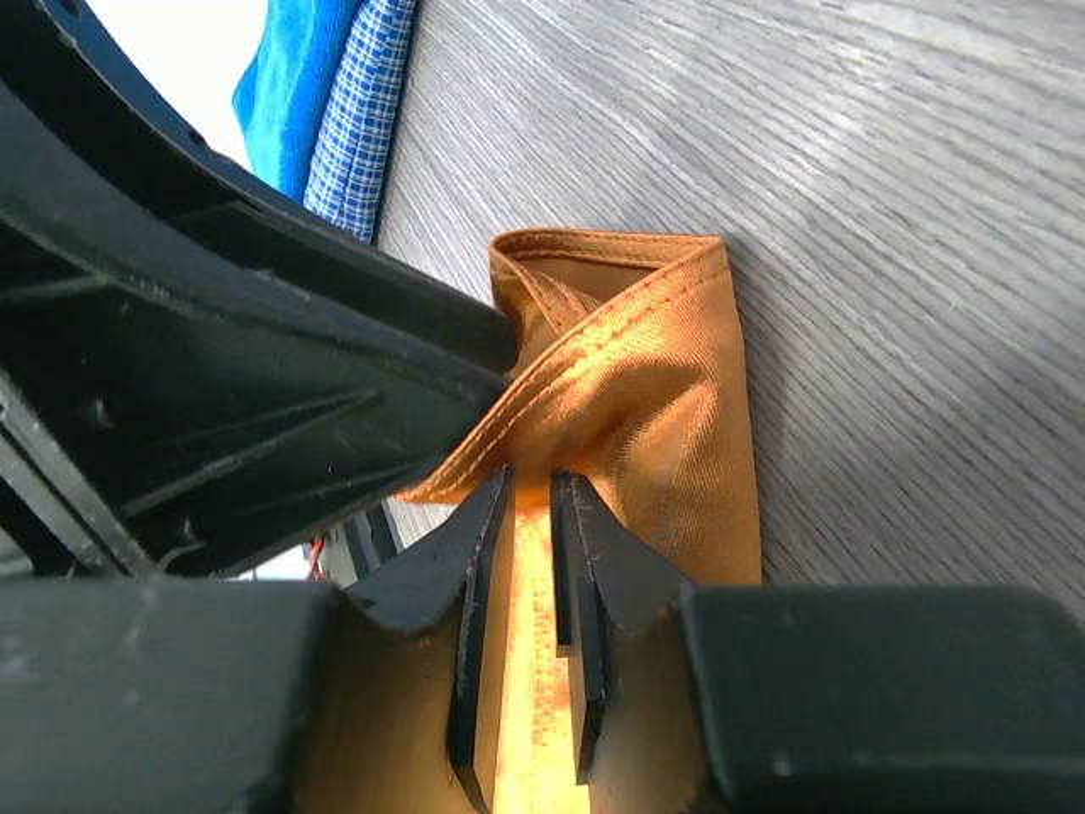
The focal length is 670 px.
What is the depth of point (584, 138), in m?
0.176
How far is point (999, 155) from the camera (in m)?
0.092
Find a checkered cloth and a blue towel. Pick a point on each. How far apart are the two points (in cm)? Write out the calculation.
Checkered cloth: at (344, 185), depth ≈ 30.3 cm
Blue towel: at (280, 97), depth ≈ 32.0 cm
Gap in the image plane ≈ 6.2 cm
Depth gap = 32.0 − 30.3 = 1.7 cm
Total distance = √(gap in the image plane² + depth gap²) = √(6.2² + 1.7²) = 6.4 cm
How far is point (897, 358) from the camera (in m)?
0.106
